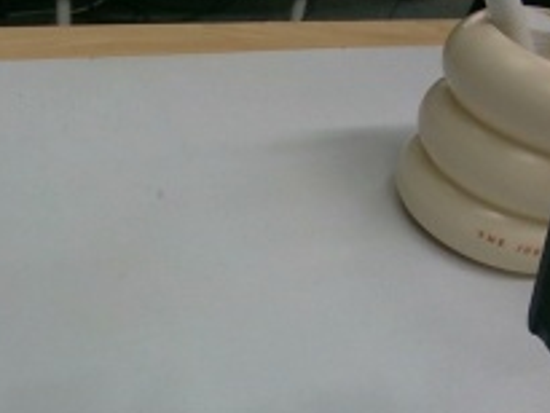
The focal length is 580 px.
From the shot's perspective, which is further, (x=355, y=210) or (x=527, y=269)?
(x=355, y=210)

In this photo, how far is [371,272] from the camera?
27.4 centimetres

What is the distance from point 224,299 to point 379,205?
0.112 metres

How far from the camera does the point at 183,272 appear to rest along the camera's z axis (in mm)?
248

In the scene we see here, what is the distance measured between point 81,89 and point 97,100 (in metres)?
0.015

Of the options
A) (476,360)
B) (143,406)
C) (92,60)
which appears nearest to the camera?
(143,406)

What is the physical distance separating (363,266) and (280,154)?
0.089 meters

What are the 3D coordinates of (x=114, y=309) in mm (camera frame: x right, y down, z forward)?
(-63, 41, 224)

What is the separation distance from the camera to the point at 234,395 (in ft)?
0.682

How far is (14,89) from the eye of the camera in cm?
32.9

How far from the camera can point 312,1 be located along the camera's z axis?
233.5 cm

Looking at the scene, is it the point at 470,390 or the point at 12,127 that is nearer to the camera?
the point at 470,390

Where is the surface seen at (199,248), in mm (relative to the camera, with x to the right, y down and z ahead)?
(-34, 19, 262)

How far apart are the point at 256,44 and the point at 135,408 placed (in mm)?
364

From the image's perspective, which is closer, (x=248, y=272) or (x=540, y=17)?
(x=248, y=272)

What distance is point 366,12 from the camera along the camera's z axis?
2.332 meters

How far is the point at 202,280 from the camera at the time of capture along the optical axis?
0.810ft

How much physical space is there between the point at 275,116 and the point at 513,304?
0.170 m

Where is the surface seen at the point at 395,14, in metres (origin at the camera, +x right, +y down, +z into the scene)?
(0.469, -0.761, 2.381)

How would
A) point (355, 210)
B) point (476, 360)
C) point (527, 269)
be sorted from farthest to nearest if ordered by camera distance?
point (355, 210)
point (527, 269)
point (476, 360)

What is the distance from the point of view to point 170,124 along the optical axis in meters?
0.334

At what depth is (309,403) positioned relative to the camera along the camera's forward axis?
0.699ft
